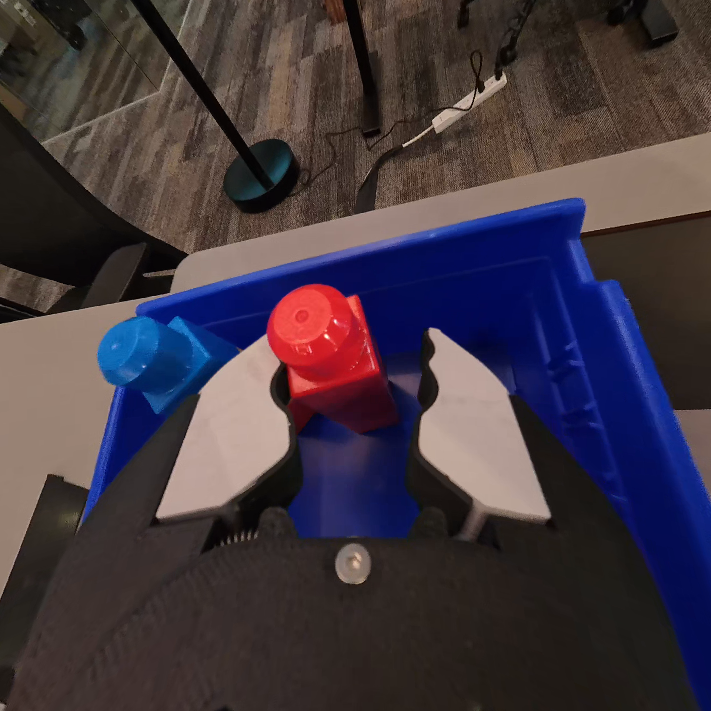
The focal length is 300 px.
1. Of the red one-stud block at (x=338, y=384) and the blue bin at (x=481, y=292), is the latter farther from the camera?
yes
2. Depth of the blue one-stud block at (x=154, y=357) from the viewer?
11 cm
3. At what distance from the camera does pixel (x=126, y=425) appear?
15 cm
